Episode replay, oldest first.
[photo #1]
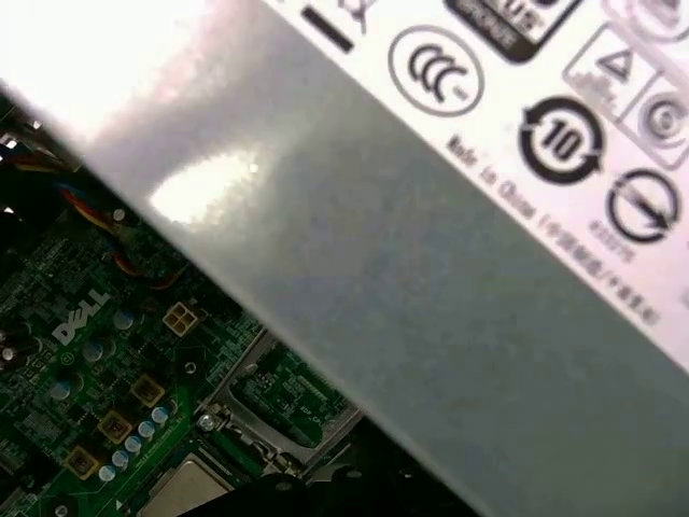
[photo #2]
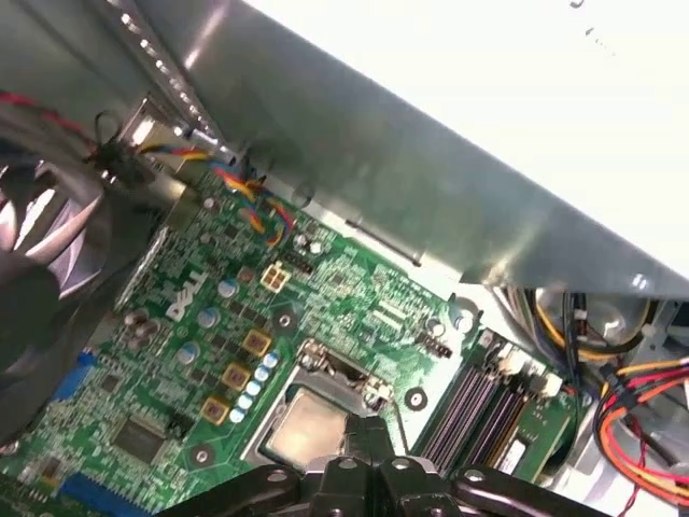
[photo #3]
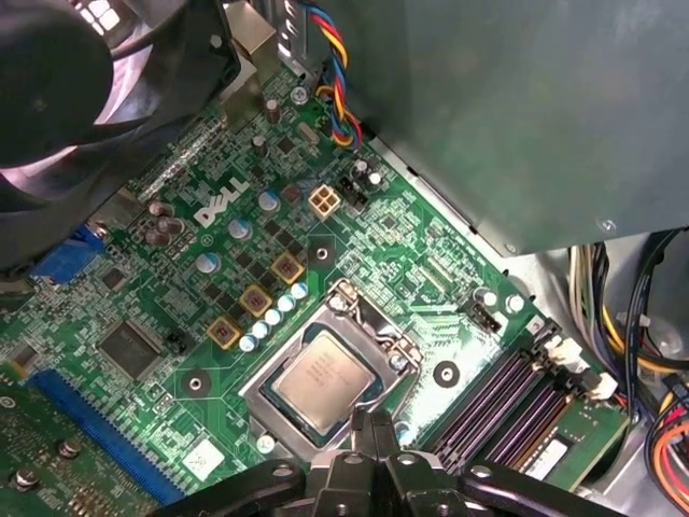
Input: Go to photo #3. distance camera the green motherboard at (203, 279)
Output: About 7.1 inches
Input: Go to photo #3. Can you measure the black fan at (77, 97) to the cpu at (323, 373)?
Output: About 5.0 inches
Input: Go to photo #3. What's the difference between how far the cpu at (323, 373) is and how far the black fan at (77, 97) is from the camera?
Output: About 3.3 inches
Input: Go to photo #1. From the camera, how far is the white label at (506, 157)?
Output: About 1.3 inches
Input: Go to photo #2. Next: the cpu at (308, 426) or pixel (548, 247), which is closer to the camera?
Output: Pixel (548, 247)
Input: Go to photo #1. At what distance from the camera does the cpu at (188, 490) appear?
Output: About 6.5 inches
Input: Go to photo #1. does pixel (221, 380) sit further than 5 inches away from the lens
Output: Yes
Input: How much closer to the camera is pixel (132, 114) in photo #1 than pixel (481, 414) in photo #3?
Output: 5.9 inches
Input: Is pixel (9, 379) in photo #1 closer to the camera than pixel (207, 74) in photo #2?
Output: No
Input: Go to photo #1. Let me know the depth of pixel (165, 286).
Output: About 6.6 inches
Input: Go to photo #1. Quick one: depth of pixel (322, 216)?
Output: About 1.3 inches
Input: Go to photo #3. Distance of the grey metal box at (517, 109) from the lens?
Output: About 4.6 inches
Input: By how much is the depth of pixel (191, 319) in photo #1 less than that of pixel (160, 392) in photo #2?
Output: 1.4 inches
